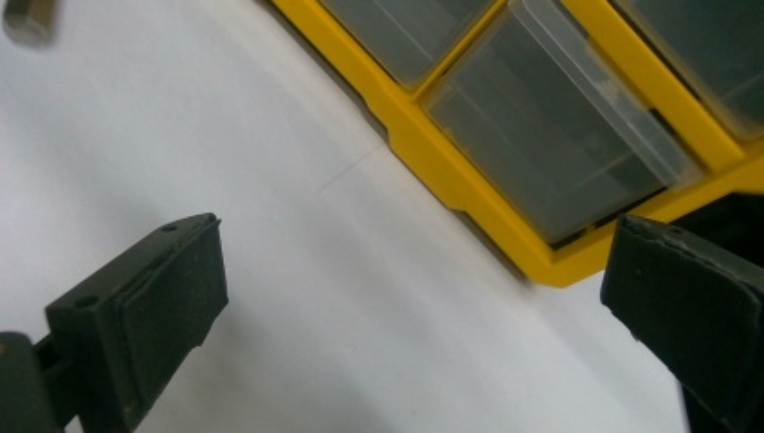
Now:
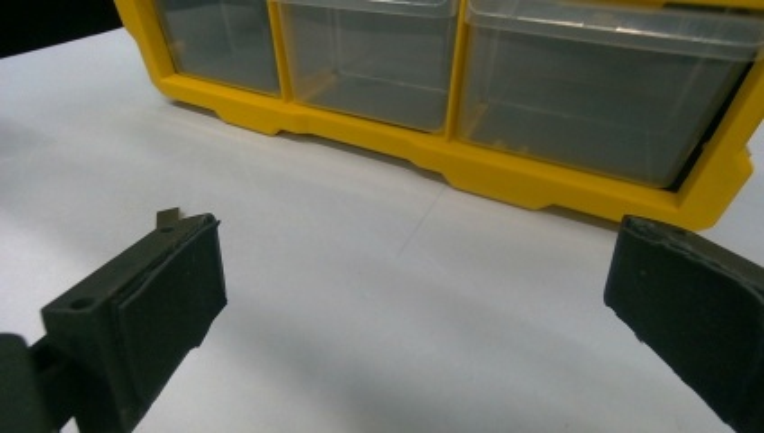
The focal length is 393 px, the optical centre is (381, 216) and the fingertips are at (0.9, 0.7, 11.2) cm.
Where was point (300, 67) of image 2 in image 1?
out of view
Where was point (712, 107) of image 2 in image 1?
[619, 204]
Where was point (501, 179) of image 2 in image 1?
[437, 166]
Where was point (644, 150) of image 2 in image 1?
[544, 202]
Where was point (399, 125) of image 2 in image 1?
[373, 57]
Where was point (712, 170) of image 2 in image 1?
[591, 251]
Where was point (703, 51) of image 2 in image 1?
[636, 146]
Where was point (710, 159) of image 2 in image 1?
[597, 242]
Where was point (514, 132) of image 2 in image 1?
[463, 128]
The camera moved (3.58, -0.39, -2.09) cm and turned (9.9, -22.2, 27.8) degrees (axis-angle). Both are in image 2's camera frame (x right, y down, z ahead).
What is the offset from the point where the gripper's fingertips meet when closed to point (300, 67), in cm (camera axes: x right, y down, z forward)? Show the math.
In image 1: out of view, so can't triangulate
Depth by eye ≈ 25.3 cm
Right of the camera = (x - centre x) · depth / focal length = (300 - 381) · 25.3 / 393 = -5.2 cm
Down from the camera = (y - centre y) · depth / focal length = (67 - 216) · 25.3 / 393 = -9.6 cm
Offset = (right, down, depth) - fingertips = (-5.2, -9.6, 25.3) - (0.9, 0.7, 11.2) = (-6.1, -10.3, 14.1) cm
If I closed now, would that point be between the fingertips? no
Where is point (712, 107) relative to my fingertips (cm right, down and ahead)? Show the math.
In image 1: (619, 204)
Lens distortion: small
Corrected for the turn = (619, 204) rotated by (-9.9, 22.2, -27.8) degrees = (858, 81)
Shift in x = 858 - 712 = 146 px
Pixels from centre = 858 - 381 = 477 px
Depth = (focal length · move right - pixels from centre · move ahead) / shift = (393 · 3.58 - 477 · (-2.09)) / 146 = (1406.94 - (-996.93)) / 146 = 2403.87 / 146 = 16.5 cm
Right of the camera ≈ 14.1 cm
Down from the camera ≈ -4.6 cm
Offset = (right, down, depth) - fingertips = (14.1, -4.6, 16.5) - (0.9, 0.7, 11.2) = (13.2, -5.3, 5.3) cm
If I closed now, would that point be between the fingertips? no
